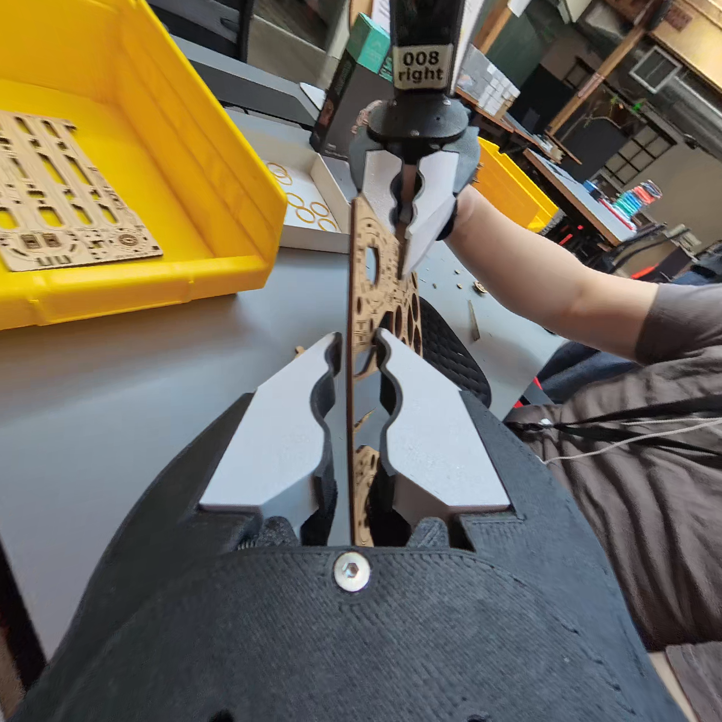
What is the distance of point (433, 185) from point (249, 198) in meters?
0.138

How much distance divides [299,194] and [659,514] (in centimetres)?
54.0

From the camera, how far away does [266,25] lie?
323.7cm

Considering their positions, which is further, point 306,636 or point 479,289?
point 479,289

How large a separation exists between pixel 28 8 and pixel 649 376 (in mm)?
709

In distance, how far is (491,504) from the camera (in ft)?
0.210

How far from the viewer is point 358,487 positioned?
0.448 ft

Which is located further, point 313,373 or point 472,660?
point 313,373

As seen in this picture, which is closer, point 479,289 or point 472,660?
point 472,660

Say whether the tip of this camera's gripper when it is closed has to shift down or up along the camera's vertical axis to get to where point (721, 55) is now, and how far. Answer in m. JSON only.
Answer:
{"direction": "up", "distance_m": 4.439}

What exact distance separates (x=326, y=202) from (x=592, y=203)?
2385mm

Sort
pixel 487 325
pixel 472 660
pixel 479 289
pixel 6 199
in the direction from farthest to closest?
pixel 479 289
pixel 487 325
pixel 6 199
pixel 472 660

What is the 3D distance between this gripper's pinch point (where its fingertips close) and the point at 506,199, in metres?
0.873

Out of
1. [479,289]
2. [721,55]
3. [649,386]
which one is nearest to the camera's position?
[649,386]

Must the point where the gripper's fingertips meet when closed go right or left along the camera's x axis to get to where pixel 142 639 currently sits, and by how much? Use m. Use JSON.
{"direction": "left", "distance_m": 0.031}

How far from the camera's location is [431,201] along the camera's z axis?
190mm

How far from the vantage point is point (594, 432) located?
0.368 meters

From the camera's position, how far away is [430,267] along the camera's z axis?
19.87 inches

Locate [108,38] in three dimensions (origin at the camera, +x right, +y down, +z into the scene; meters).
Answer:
(-0.236, -0.300, 0.282)

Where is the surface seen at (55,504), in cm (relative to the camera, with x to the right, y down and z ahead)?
(-15.3, 7.2, 15.2)

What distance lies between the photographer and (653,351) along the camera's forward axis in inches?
14.84

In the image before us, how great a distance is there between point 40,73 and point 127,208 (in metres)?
0.163

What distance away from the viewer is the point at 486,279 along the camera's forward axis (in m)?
0.378

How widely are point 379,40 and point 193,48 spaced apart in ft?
1.019

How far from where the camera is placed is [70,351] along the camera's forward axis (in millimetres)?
189

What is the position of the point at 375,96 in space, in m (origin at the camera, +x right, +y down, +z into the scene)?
(0.022, -0.415, 0.475)

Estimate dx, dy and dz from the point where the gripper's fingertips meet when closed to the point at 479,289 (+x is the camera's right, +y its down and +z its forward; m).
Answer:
(0.214, -0.115, 0.393)
